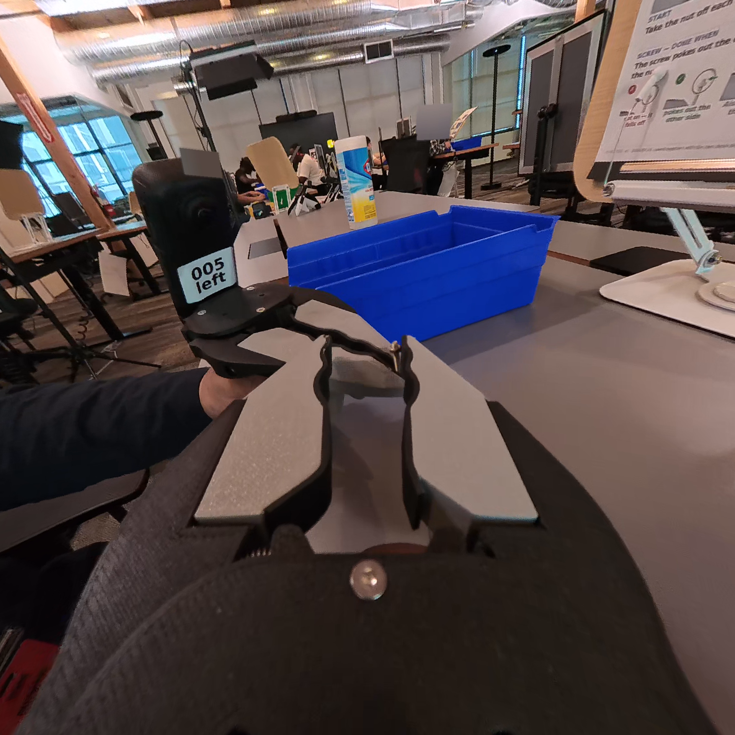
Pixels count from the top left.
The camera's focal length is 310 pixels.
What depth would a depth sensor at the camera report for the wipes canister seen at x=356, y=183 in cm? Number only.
82.0
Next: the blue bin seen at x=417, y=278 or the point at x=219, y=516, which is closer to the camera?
point at x=219, y=516
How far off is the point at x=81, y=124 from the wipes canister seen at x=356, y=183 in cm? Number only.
693.6
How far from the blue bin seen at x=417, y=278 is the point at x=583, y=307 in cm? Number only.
21.5
